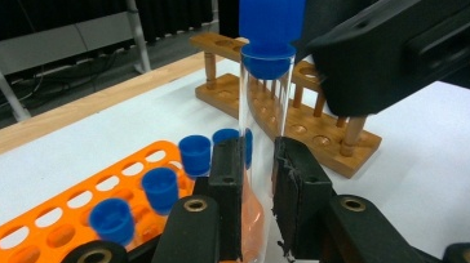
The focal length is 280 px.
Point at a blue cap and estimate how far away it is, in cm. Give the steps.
Location: (110, 218)
Opposite edges: (89, 222), (133, 222)
Size in the image = 133 - 89 = 44 px
Physical size ≈ 1.7 cm
Distance from the camera = focal length × physical size / size in the image = 280 × 1.7 / 44 = 10.8 cm
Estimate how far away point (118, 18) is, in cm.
160.2
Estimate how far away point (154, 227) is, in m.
0.19
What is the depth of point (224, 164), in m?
0.08
